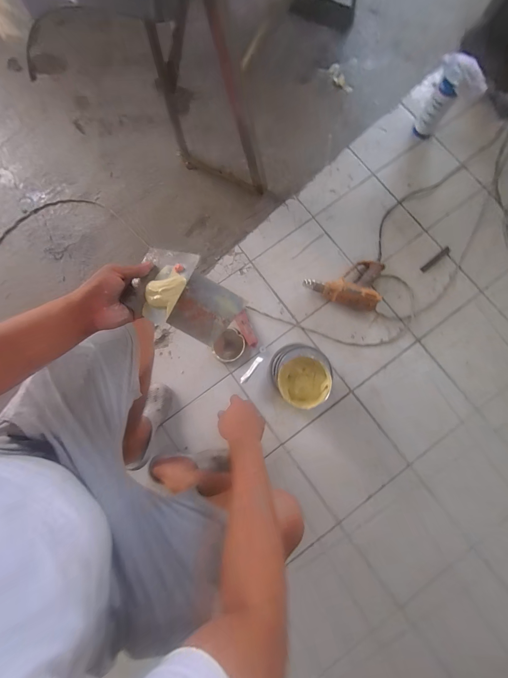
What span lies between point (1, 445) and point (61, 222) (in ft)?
3.35

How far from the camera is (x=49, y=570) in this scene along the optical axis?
0.24 meters

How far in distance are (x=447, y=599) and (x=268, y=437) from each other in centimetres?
72.7

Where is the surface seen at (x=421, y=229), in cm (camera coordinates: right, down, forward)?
(65.1, -42.4, 104.2)

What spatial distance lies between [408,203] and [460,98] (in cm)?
42.3

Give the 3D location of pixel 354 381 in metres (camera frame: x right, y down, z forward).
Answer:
(0.358, 0.150, 0.951)

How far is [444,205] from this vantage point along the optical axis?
1.07 m

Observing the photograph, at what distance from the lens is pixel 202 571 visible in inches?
16.42

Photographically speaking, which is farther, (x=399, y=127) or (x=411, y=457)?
(x=399, y=127)

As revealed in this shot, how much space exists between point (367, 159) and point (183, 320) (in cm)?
114.5

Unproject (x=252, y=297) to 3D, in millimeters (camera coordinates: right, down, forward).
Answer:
(-7, -157, 1009)

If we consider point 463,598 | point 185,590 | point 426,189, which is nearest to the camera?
point 185,590

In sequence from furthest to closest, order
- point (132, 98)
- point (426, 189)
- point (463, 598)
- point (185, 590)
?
1. point (132, 98)
2. point (426, 189)
3. point (463, 598)
4. point (185, 590)

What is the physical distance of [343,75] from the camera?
3.880 ft

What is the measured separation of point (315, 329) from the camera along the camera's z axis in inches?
38.74

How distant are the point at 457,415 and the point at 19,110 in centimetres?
216.2

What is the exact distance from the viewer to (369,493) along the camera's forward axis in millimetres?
913

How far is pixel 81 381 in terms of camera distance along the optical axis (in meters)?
0.48

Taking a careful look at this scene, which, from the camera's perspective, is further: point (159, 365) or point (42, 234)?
point (42, 234)

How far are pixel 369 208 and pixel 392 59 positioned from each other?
2.509 ft

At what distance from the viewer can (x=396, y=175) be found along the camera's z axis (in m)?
1.10

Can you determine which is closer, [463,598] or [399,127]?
[463,598]

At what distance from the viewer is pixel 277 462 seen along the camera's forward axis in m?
0.90
